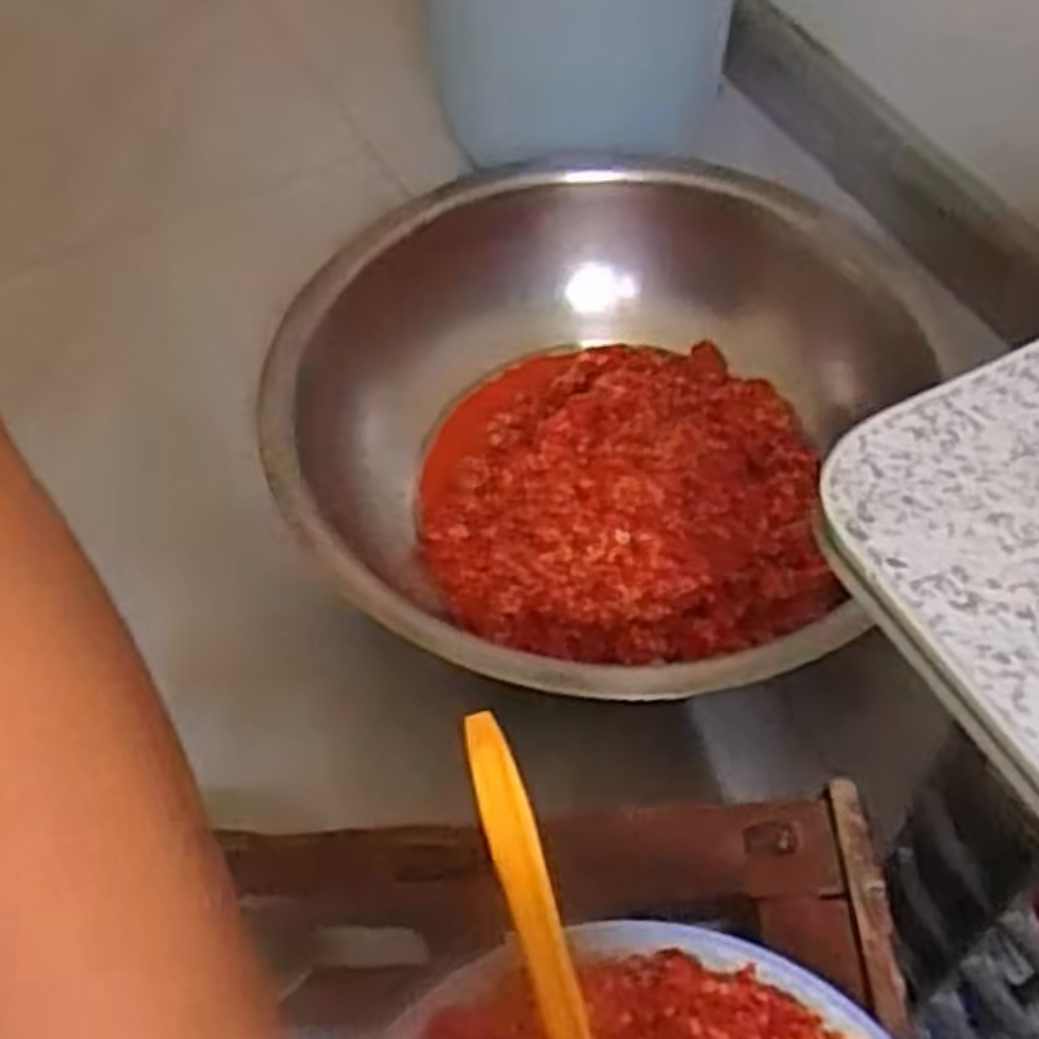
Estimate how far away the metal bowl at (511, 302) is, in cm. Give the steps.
Edges: (259, 378), (942, 378)
True size ~ 40.6 cm
Size in pixels = 942 - 259 = 683 px
Focal length ~ 1230 px
Distance = focal length * true size / size in pixels = 1230 * 40.6 / 683 = 73.1 cm
